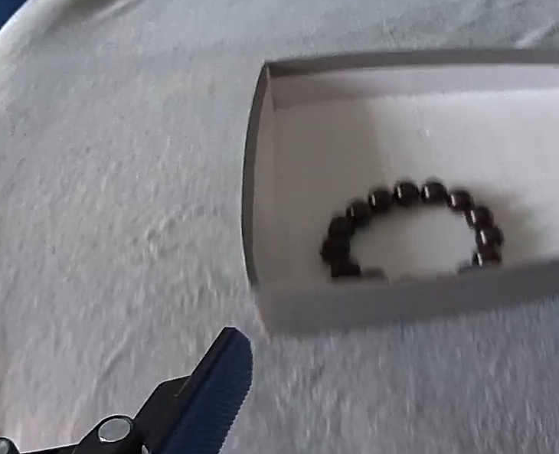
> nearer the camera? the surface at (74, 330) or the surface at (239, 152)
the surface at (74, 330)
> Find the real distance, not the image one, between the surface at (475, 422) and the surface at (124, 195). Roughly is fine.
about 231 millimetres
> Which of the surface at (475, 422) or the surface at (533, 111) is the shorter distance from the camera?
the surface at (475, 422)
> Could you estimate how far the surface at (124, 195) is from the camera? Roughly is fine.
about 284 millimetres
